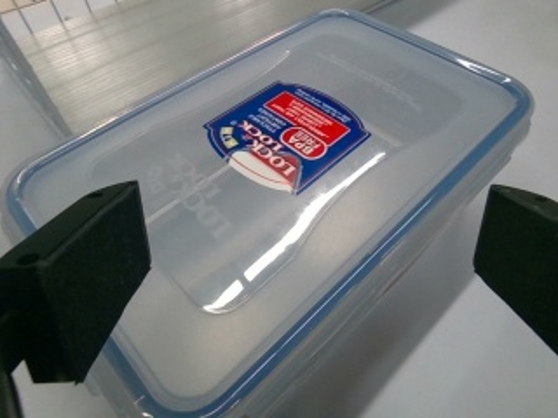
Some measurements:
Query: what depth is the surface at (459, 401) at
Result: Around 15 cm
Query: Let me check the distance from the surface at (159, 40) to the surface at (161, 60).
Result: Around 3 cm
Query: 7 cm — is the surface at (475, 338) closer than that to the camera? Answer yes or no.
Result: No
